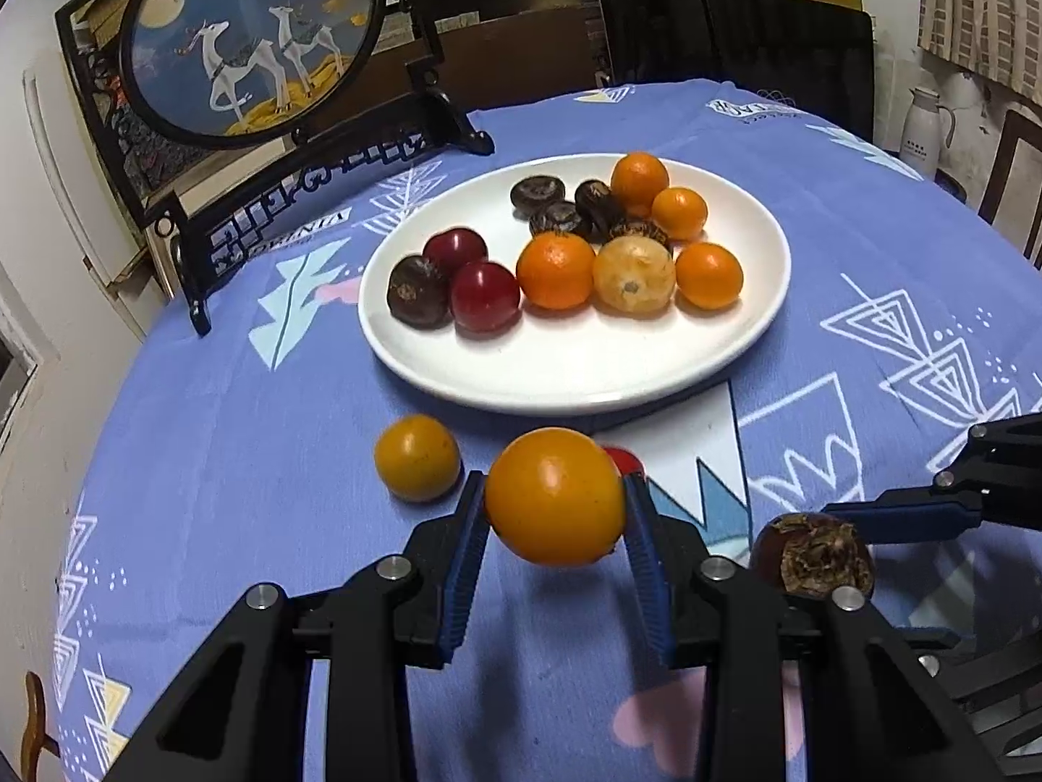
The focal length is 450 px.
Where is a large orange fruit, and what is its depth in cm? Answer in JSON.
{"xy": [553, 495], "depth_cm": 10.1}
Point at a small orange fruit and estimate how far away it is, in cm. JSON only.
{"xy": [417, 458], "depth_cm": 16.9}
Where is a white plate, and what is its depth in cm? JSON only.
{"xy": [575, 370], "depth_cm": 21.7}
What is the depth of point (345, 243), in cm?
37.6
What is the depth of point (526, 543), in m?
0.10
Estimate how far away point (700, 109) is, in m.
0.47
